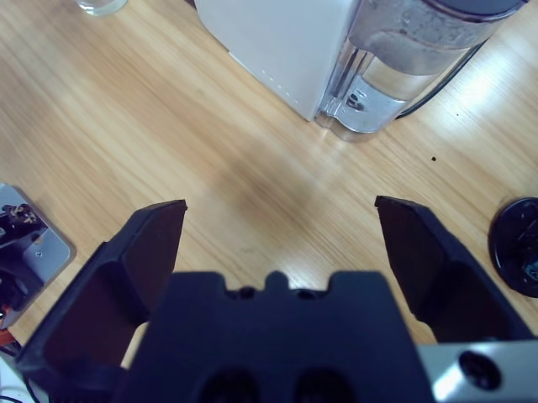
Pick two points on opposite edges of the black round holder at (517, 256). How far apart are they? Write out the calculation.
True span ≈ 9.6 cm
Opposite edges: (513, 201), (513, 289)
Span in pixels = 289 - 201 = 88 px
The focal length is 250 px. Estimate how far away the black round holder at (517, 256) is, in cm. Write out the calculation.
Distance = focal length * true span / span in pixels = 250 * 9.6 / 88 = 27.3 cm
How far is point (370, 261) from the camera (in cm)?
26.5
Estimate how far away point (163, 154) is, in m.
0.270
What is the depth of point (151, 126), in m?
0.274
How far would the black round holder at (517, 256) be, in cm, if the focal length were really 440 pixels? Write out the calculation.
Distance = focal length * true span / span in pixels = 440 * 9.6 / 88 = 48.0 cm
